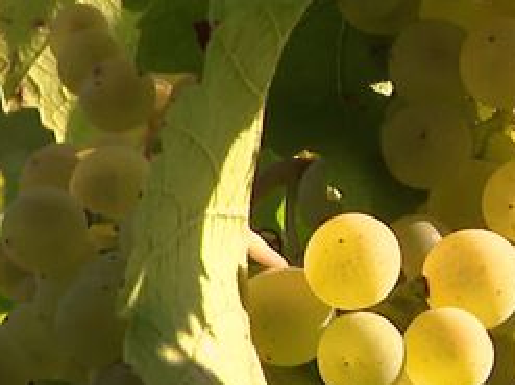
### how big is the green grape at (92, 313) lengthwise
about 1.6 centimetres

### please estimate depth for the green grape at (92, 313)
about 42.0 centimetres

